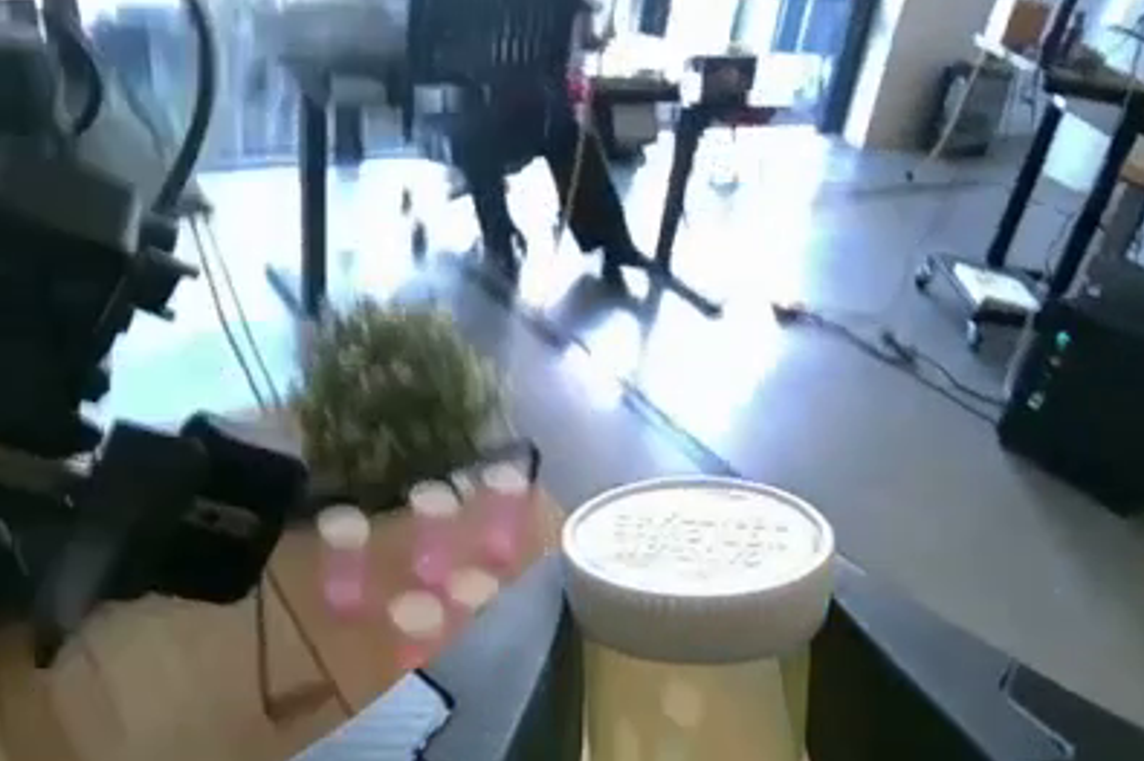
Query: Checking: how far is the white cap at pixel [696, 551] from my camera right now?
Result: 8.8 cm
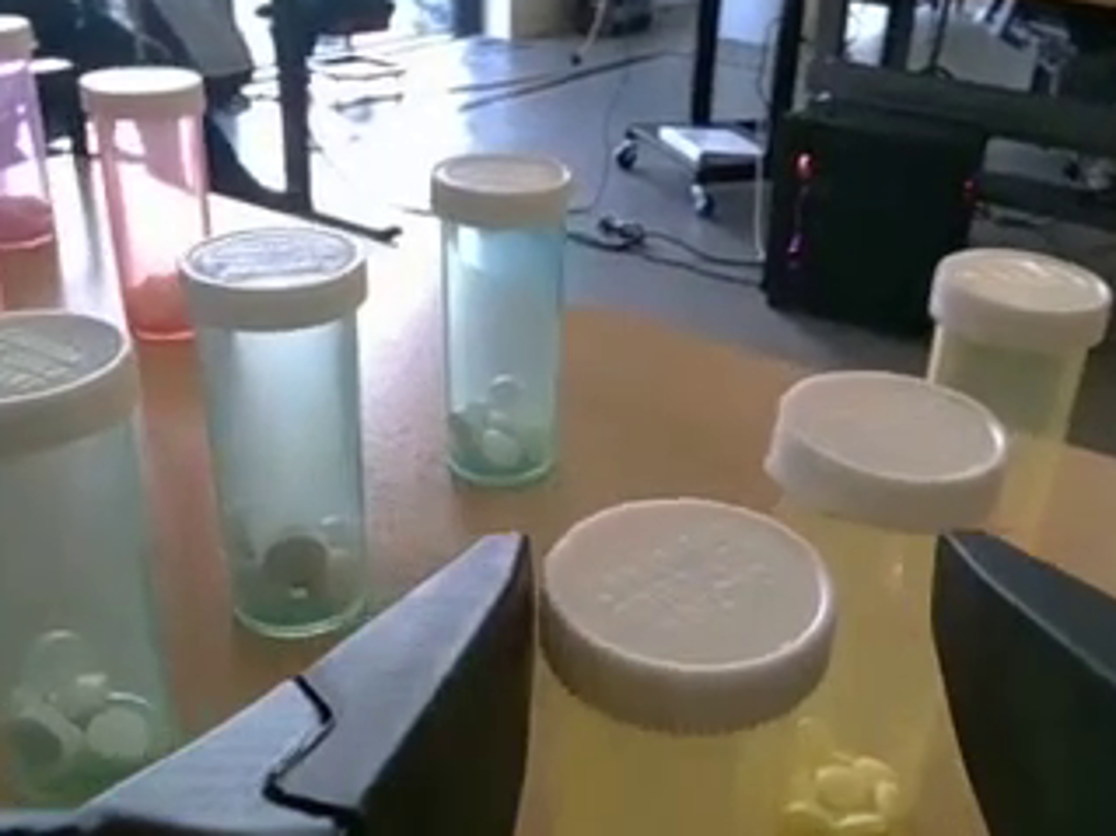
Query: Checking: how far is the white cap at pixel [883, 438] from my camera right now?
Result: 12.9 cm
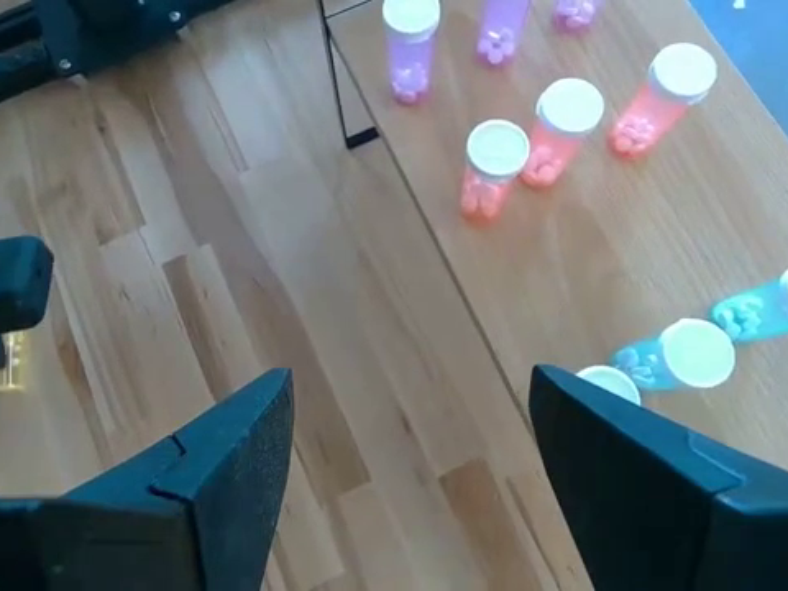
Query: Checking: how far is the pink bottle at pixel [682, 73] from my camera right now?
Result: 23.1 cm
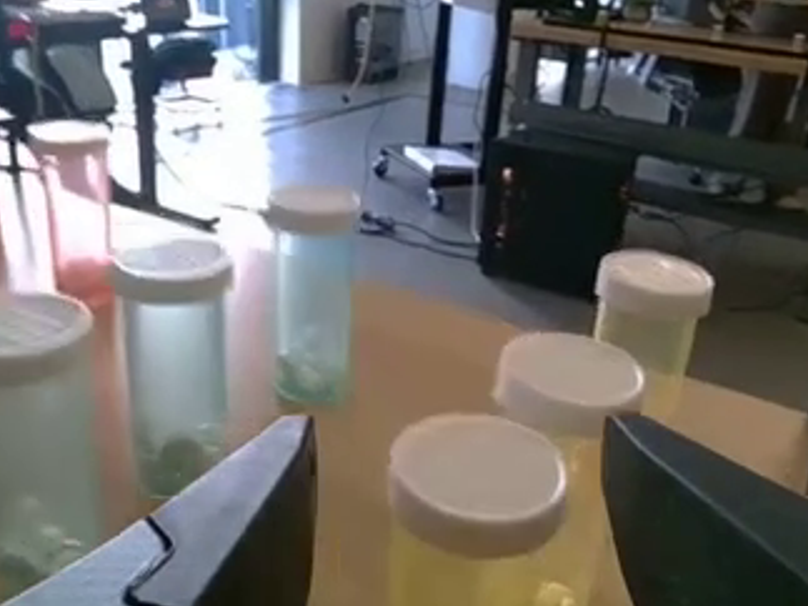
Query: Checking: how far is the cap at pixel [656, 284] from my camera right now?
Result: 18.7 cm
